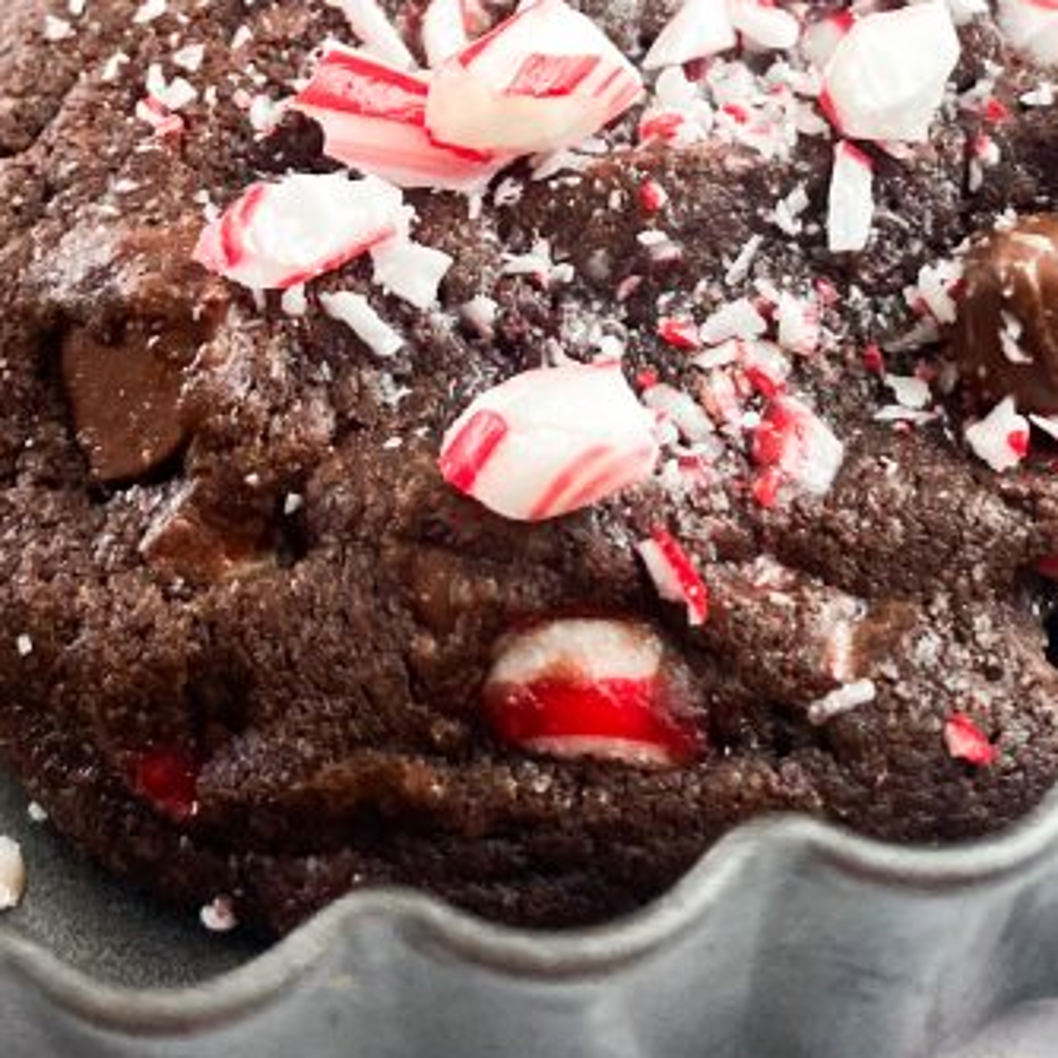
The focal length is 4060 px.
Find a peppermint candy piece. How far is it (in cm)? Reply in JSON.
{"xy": [593, 695], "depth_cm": 19.3}
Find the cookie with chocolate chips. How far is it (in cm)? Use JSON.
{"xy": [650, 274], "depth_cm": 20.1}
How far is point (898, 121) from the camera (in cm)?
20.4
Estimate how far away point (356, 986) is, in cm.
17.9
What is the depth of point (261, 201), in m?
0.200
